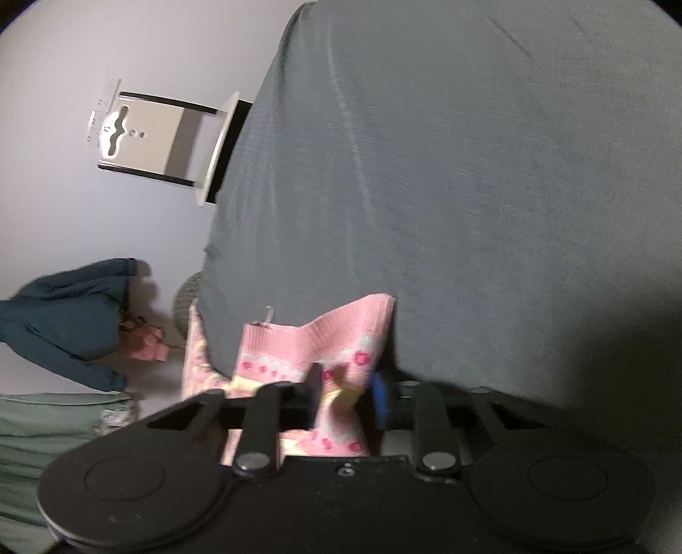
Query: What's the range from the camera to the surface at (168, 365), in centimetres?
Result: roughly 163.8 centimetres
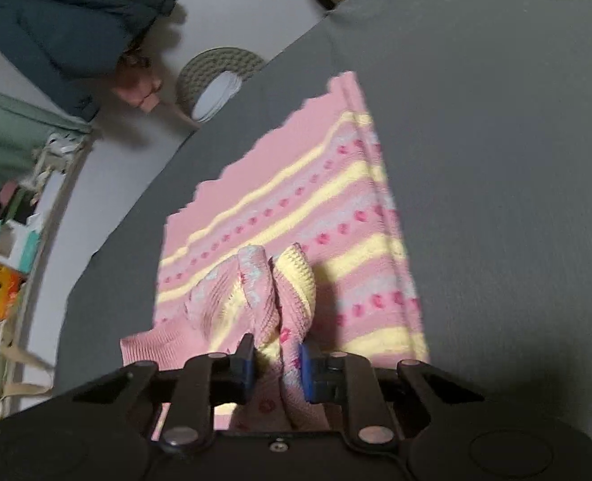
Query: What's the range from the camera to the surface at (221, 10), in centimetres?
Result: roughly 122.9 centimetres
